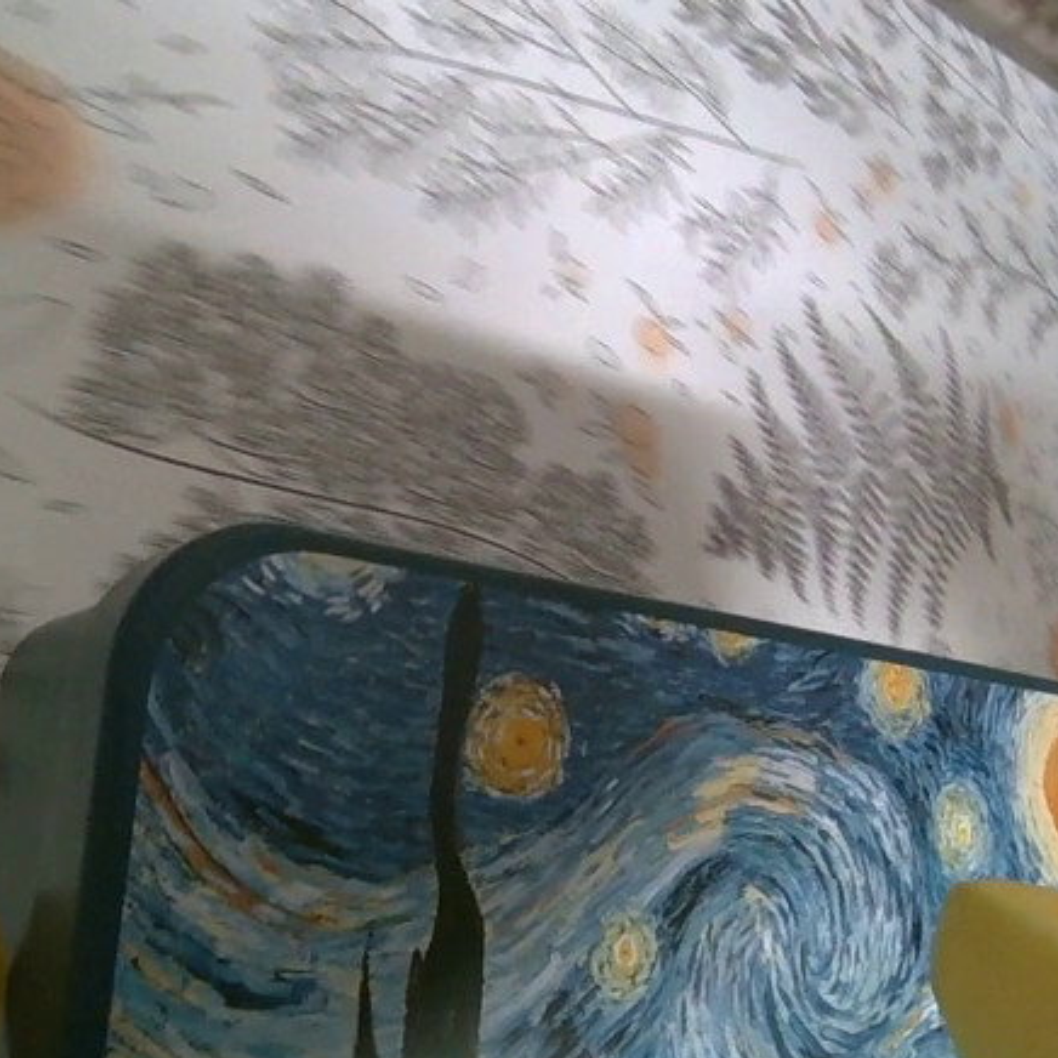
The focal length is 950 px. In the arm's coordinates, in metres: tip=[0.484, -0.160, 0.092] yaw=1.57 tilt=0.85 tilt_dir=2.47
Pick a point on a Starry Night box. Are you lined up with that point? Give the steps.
Starry Night box: pixel (387, 855)
Spot straight below the gripper: (470, 929)
Offset right in the picture ≈ -0.011 m
Offset up in the picture ≈ 0.008 m
Picture right, in the arm's axes = (cos(yaw), sin(yaw)) = (cos(1.57), sin(1.57)) = (0.001, 1.000)
Picture up, in the arm's axes = (-sin(yaw), cos(yaw)) = (-1.000, 0.001)
Move = offset right · picture right + offset up · picture up = -0.011 · (0.001, 1.000) + 0.008 · (-1.000, 0.001) = (-0.008, -0.011) m
Target = tip + move = (0.484, -0.160) + (-0.008, -0.011) = (0.476, -0.171) m
Length of the move = √((-0.008)² + (-0.011)²) = 0.014 m
Lined up (within 0.02 m)? 0.014 < 0.02, so yes
